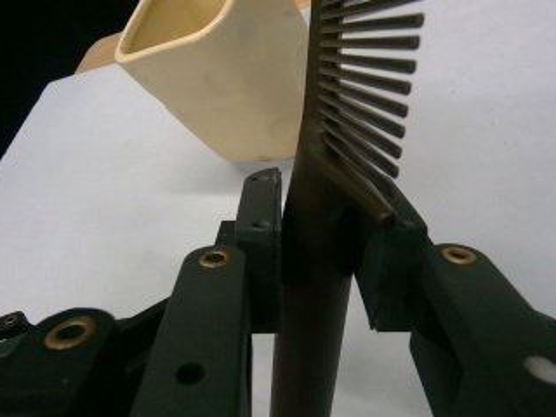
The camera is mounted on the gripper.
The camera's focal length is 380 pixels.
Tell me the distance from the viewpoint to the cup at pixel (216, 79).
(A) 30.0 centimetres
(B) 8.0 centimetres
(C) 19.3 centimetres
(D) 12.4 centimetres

C

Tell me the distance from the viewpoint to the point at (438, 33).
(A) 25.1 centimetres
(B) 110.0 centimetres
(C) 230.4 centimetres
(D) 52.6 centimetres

A

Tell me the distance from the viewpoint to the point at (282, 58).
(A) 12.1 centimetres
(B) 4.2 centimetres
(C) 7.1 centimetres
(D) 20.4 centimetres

D

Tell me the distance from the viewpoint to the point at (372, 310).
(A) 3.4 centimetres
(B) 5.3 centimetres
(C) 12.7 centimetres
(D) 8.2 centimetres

D

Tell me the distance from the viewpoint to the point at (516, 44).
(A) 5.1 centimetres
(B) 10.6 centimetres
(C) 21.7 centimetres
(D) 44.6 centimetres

C

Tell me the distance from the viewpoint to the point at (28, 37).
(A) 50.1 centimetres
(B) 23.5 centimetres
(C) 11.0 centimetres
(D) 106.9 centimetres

D

